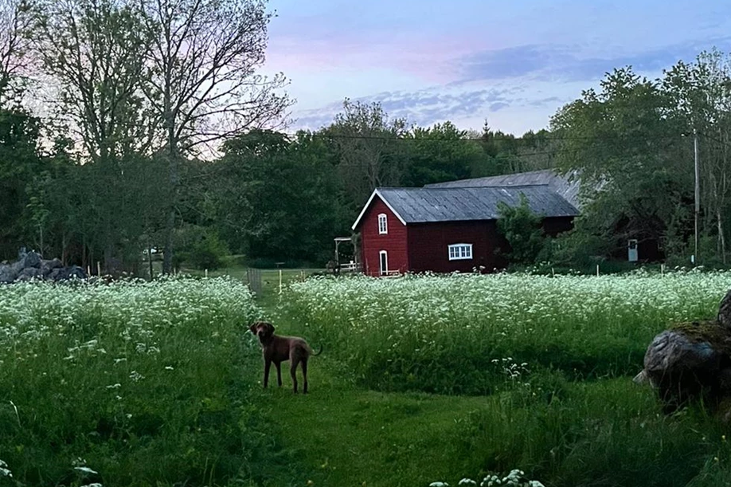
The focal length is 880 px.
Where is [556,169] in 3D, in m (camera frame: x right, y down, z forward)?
(11.79, -4.58, 54.10)

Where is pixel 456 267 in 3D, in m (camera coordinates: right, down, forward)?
(4.86, 1.27, 46.65)

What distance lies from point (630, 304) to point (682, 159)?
30328mm

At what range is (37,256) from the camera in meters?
37.8

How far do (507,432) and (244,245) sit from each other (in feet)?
189

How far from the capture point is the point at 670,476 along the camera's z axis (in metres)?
6.94

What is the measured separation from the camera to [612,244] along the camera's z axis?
152 ft

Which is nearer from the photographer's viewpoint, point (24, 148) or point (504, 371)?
point (504, 371)

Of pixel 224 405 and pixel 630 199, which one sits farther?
pixel 630 199

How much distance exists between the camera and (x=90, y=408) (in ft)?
27.4

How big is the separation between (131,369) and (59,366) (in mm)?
815

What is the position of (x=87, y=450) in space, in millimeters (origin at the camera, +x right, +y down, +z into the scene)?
(-2398, 1784, 7554)

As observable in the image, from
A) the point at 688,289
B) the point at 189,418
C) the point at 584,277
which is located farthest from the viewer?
the point at 584,277

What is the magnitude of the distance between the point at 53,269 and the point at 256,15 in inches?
641

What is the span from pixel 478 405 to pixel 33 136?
36546 mm

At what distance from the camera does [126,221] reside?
114 ft

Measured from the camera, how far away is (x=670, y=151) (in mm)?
46174

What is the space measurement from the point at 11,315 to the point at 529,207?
37.1m

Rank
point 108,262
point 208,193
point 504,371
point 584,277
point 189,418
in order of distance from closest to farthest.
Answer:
1. point 189,418
2. point 504,371
3. point 584,277
4. point 108,262
5. point 208,193

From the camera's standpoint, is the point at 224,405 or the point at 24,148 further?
the point at 24,148

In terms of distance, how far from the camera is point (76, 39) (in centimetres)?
3978

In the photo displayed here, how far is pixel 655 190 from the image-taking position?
45.2 meters

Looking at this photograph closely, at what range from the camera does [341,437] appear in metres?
9.40
